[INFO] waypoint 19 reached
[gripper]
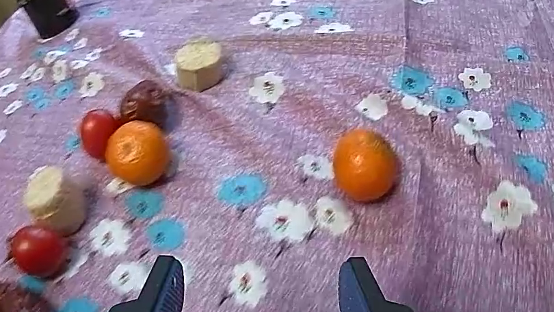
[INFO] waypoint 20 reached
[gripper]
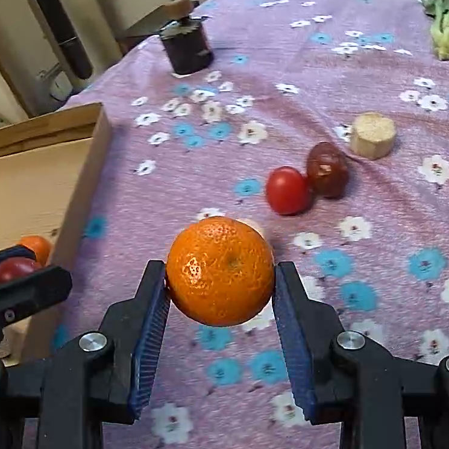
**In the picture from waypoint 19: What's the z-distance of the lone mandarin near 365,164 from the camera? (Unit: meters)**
0.181 meters

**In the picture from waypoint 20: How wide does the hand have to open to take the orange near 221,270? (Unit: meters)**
0.034 meters

